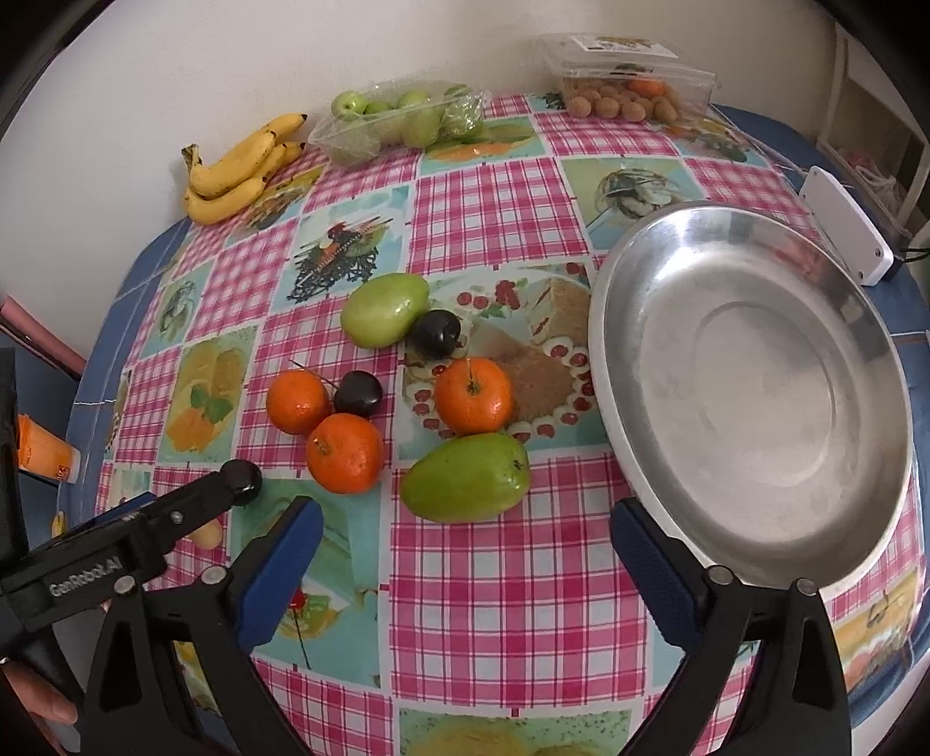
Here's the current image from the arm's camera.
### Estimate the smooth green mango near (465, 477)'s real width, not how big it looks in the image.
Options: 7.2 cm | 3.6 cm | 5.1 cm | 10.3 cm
3.6 cm

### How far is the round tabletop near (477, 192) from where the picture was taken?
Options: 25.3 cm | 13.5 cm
25.3 cm

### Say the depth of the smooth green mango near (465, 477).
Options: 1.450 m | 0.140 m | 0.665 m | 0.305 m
0.140 m

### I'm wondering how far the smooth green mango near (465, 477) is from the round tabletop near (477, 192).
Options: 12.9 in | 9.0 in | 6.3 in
9.0 in

